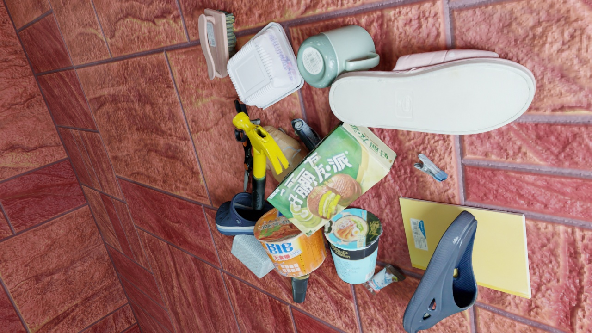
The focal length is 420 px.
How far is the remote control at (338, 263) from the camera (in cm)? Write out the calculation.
Edges: (328, 242), (351, 283)
True size parallel to the image plane ≈ 10.0 cm
Size in pixels = sqrt((351 - 328)^2 + (283 - 242)^2) = 47 px
Depth = focal length * true size / size in pixels = 420 * 10.0 / 47 = 89.4 cm
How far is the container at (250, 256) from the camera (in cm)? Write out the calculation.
Edges: (234, 236), (269, 271)
True size parallel to the image plane ≈ 13.2 cm
Size in pixels = sqrt((269 - 234)^2 + (271 - 236)^2) = 49 px
Depth = focal length * true size / size in pixels = 420 * 13.2 / 49 = 113.1 cm
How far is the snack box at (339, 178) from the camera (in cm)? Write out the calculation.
Edges: (375, 135), (291, 222)
True size parallel to the image plane ≈ 22.2 cm
Size in pixels = sqrt((375 - 291)^2 + (222 - 135)^2) = 121 px
Depth = focal length * true size / size in pixels = 420 * 22.2 / 121 = 77.1 cm
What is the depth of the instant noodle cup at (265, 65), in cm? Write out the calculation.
Edges: (250, 39), (278, 101)
True size parallel to the image plane ≈ 13.7 cm
Size in pixels = sqrt((278 - 250)^2 + (101 - 39)^2) = 68 px
Depth = focal length * true size / size in pixels = 420 * 13.7 / 68 = 84.6 cm
